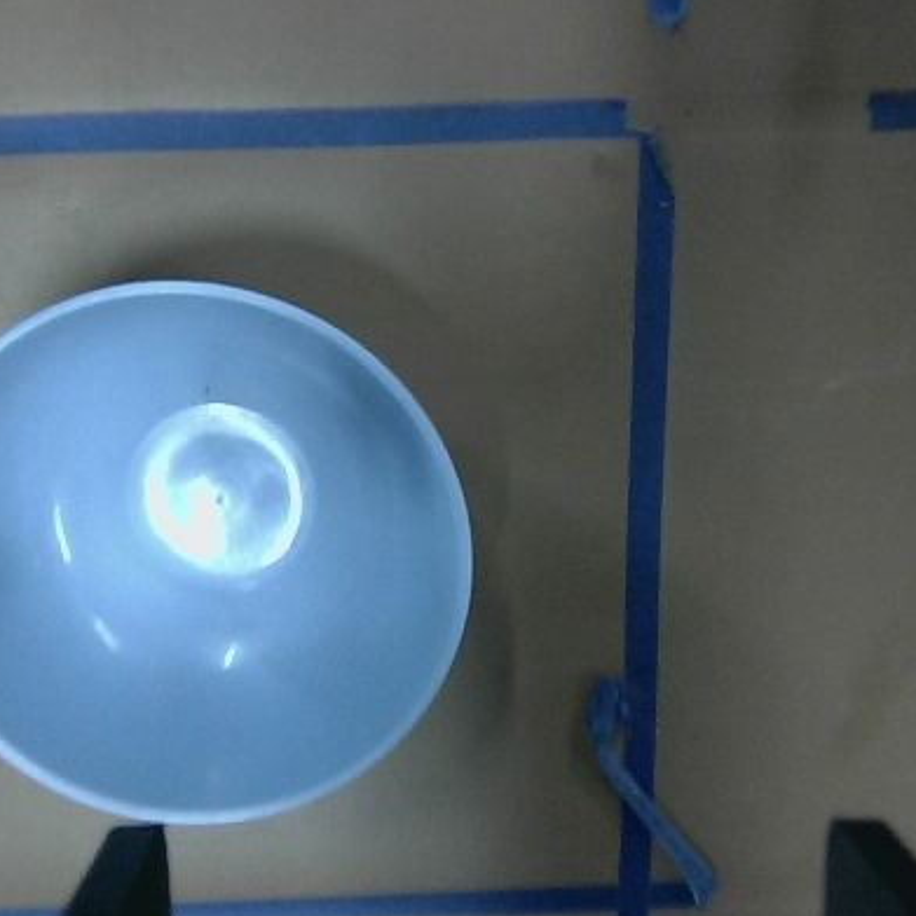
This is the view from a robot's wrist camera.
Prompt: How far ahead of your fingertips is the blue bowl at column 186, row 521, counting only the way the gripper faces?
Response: 15.2 centimeters.

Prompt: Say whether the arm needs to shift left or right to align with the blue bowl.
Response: Left.

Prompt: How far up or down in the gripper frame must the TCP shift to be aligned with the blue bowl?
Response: Up by 2.0 centimeters.

